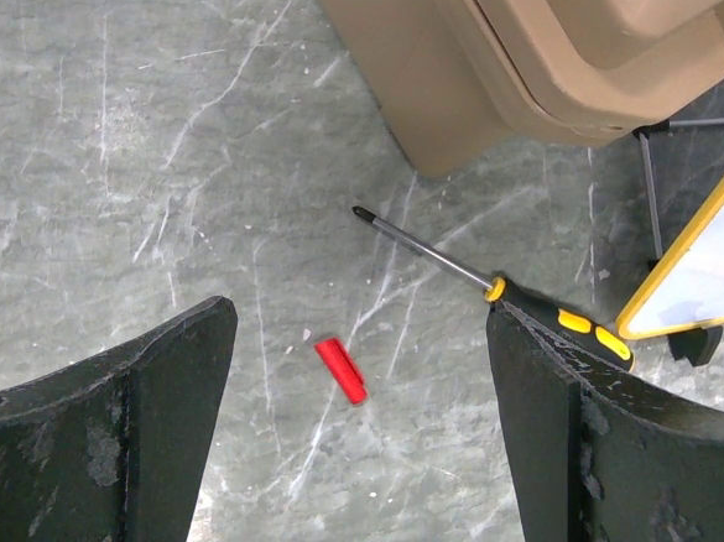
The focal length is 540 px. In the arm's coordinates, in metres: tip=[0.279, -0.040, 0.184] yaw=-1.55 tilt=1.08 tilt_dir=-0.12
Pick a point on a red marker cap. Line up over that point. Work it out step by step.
Red marker cap: pixel (333, 353)
Where the gripper would land: (300, 326)
Error right in the picture ≈ 0.019 m
Error up in the picture ≈ -0.015 m
Picture right, in the arm's axes = (cos(yaw), sin(yaw)) = (cos(-1.55), sin(-1.55)) = (0.021, -1.000)
Picture up, in the arm's axes = (-sin(yaw), cos(yaw)) = (1.000, 0.021)
Move = error right * picture right + error up * picture up = 0.019 * (0.021, -1.000) + (-0.015) * (1.000, 0.021) = (-0.015, -0.019) m
Goal = tip + move = (0.279, -0.040) + (-0.015, -0.019) = (0.264, -0.059) m
Length of the move = sqrt((-0.015)^2 + (-0.019)^2) = 0.024 m
Already lined up (within 0.02 m)? 0.024 >= 0.02, so no
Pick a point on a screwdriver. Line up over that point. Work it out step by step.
Screwdriver: pixel (558, 316)
Where the gripper would land: (300, 326)
Error right in the picture ≈ 0.155 m
Error up in the picture ≈ 0.007 m
Picture right, in the arm's axes = (cos(yaw), sin(yaw)) = (cos(-1.55), sin(-1.55)) = (0.021, -1.000)
Picture up, in the arm's axes = (-sin(yaw), cos(yaw)) = (1.000, 0.021)
Move = error right * picture right + error up * picture up = 0.155 * (0.021, -1.000) + 0.007 * (1.000, 0.021) = (0.010, -0.155) m
Goal = tip + move = (0.279, -0.040) + (0.010, -0.155) = (0.289, -0.195) m
Length of the move = sqrt(0.010^2 + (-0.155)^2) = 0.155 m
Already lined up (within 0.02 m)? 0.155 >= 0.02, so no
